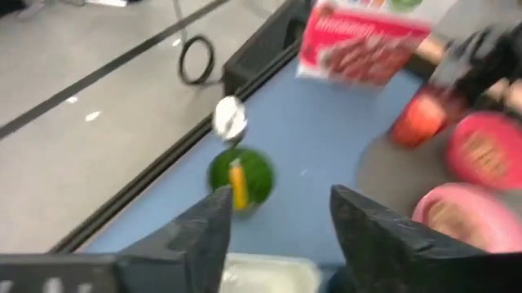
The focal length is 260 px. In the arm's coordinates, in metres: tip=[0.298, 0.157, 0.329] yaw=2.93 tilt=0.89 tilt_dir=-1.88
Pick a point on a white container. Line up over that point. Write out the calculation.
White container: at (256, 273)
Where the gripper would land: (245, 271)
Gap right in the image ≈ 0.016 m
Gap up in the image ≈ -0.003 m
Image right, in the arm's axes = (cos(yaw), sin(yaw)) = (cos(2.93), sin(2.93)) = (-0.978, 0.210)
Image up, in the arm's axes = (-sin(yaw), cos(yaw)) = (-0.210, -0.978)
Move = gap right × image right + gap up × image up = 0.016 × (-0.978, 0.210) + (-0.003) × (-0.210, -0.978) = (-0.015, 0.006) m
Target = tip + move = (0.298, 0.157) + (-0.015, 0.006) = (0.283, 0.163) m
Distance to move = √((-0.015)² + 0.006²) = 0.016 m
Lined up already (within 0.02 m)? 0.016 < 0.02, so yes
